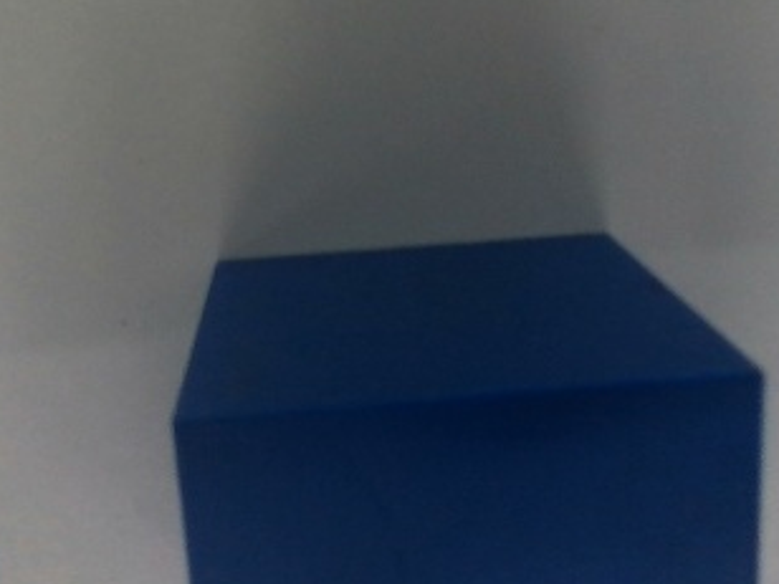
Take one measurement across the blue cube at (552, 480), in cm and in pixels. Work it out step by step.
Physical size ≈ 5.4 cm
Opposite edges: (180, 480), (757, 480)
Apparent size = 757 - 180 = 577 px
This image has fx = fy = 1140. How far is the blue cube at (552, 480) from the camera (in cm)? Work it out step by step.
Depth = focal length * physical size / apparent size = 1140 * 5.4 / 577 = 10.7 cm
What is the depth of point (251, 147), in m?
0.147
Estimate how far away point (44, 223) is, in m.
0.148
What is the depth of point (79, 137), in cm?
14.5
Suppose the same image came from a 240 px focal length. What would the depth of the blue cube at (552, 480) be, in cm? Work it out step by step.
Depth = focal length * physical size / apparent size = 240 * 5.4 / 577 = 2.2 cm
